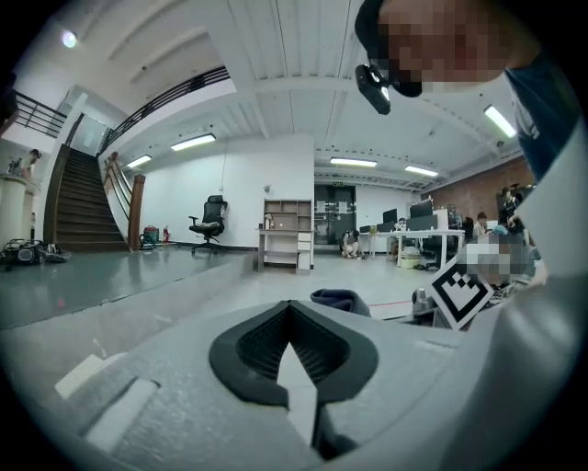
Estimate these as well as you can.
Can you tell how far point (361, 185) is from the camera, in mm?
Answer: Around 4763mm
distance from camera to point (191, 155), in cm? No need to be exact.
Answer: Around 289cm
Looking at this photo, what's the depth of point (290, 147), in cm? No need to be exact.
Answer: Around 269cm
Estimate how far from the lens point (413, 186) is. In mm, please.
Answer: Around 4395mm
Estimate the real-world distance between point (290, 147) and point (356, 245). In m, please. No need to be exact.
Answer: Around 3.15m
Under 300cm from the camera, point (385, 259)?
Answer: No
